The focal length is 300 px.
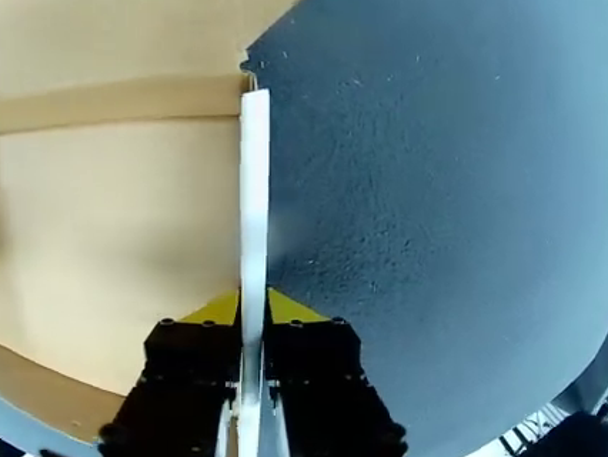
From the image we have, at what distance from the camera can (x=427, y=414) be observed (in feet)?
0.546

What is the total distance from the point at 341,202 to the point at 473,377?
16.2cm

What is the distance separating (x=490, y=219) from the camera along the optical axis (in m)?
0.134

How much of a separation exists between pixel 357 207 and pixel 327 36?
0.070 meters

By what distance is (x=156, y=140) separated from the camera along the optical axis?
4.00 inches

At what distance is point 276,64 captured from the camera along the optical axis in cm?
10.1

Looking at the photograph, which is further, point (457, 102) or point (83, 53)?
point (457, 102)

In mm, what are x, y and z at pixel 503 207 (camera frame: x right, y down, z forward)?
(106, -7, 134)

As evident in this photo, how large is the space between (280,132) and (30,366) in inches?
7.97

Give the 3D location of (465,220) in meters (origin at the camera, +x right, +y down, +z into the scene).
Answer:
(0.079, -0.001, 0.131)

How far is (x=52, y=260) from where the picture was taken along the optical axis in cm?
10.6

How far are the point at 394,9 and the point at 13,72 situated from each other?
0.185 metres

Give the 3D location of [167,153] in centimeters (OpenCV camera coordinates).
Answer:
(-5.2, -2.8, 10.4)

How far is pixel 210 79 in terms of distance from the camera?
9.9 centimetres

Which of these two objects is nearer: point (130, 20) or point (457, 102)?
point (130, 20)

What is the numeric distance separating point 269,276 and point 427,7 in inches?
5.55

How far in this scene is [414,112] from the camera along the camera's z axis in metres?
0.114

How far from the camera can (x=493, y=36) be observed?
0.112m

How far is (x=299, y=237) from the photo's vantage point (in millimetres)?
120

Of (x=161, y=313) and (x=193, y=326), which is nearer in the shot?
(x=193, y=326)

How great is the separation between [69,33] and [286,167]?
4.60 inches
